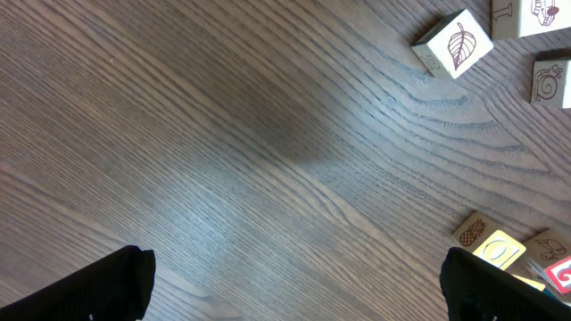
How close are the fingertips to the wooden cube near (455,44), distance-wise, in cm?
17.0 centimeters in a straight line.

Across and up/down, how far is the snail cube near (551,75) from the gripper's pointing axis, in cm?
The alignment correction needed for the snail cube near (551,75) in the gripper's own frame is 17.5 centimeters to the right and 4.0 centimeters up.

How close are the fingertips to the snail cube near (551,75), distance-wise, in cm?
21.9 centimeters in a straight line.

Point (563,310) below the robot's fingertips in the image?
Yes.

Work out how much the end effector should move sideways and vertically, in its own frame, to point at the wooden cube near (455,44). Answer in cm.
Move 10.5 centimeters to the right and 5.9 centimeters up.

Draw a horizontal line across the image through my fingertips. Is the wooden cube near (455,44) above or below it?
The wooden cube near (455,44) appears above the fingertips in the image.

